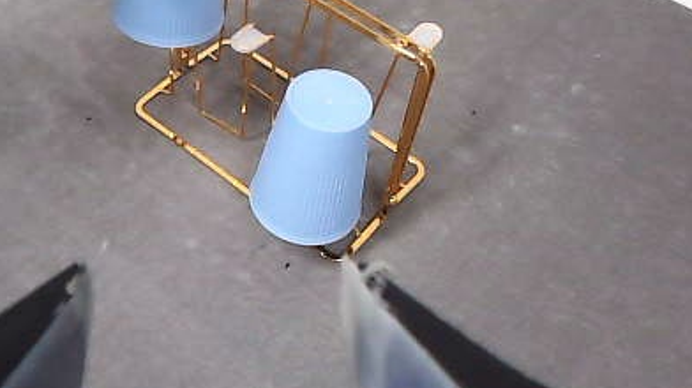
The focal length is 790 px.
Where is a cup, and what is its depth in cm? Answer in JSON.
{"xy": [308, 186], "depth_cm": 52.0}
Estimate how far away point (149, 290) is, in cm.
57.1
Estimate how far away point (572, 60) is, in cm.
75.1
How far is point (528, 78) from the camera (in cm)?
73.2
